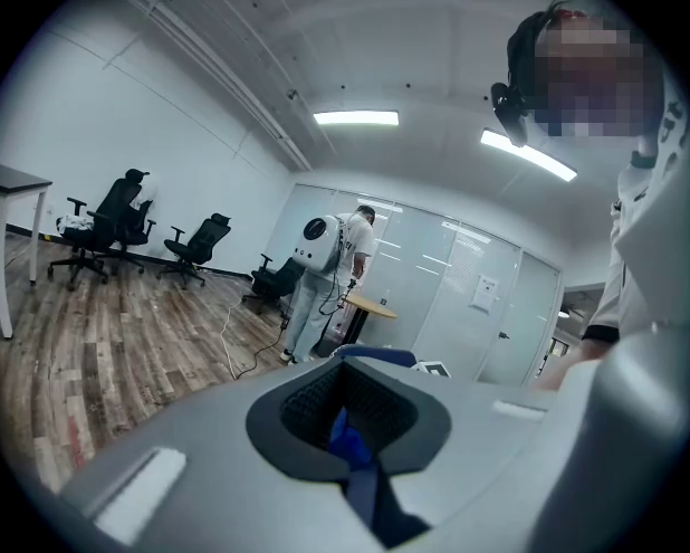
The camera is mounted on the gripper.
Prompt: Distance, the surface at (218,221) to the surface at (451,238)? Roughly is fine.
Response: 3.6 metres

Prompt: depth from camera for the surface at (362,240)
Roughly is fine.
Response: 1.3 metres

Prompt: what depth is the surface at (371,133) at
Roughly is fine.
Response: 2.6 metres

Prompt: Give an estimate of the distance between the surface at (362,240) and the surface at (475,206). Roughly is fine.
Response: 2.4 metres

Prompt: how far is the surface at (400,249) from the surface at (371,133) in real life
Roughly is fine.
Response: 2.4 metres

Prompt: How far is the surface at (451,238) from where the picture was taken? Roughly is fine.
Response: 2.3 metres

